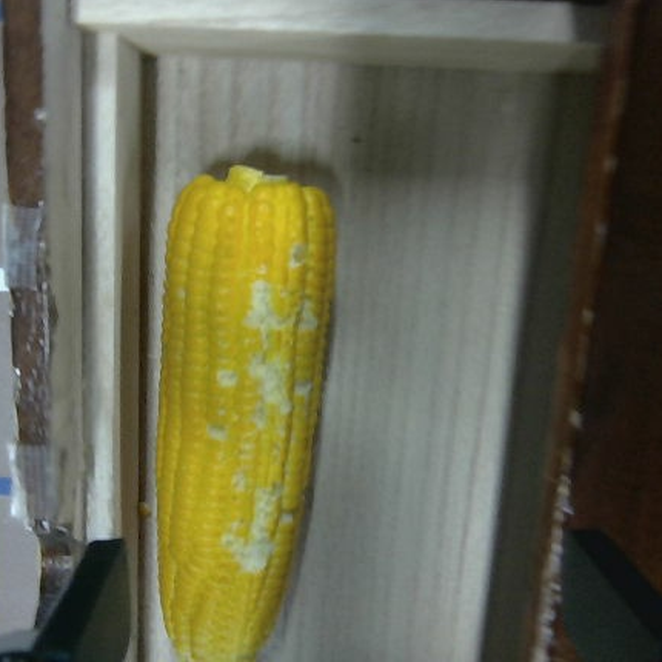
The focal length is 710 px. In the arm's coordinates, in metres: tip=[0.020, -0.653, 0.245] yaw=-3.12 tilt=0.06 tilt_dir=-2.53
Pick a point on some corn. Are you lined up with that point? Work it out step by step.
Corn: pixel (251, 237)
Spot straight below the gripper: (315, 463)
Offset right in the image ≈ -0.018 m
Offset up in the image ≈ 0.070 m
Image right, in the arm's axes = (cos(yaw), sin(yaw)) = (cos(-3.12), sin(-3.12)) = (-1.000, -0.022)
Image up, in the arm's axes = (-sin(yaw), cos(yaw)) = (0.022, -1.000)
Move = offset right * image right + offset up * image up = -0.018 * (-1.000, -0.022) + 0.070 * (0.022, -1.000) = (0.020, -0.070) m
Target = tip + move = (0.020, -0.653) + (0.020, -0.070) = (0.040, -0.723) m
Length of the move = sqrt(0.020^2 + (-0.070)^2) = 0.073 m
Lined up (within 0.02 m)? 0.073 >= 0.02, so no
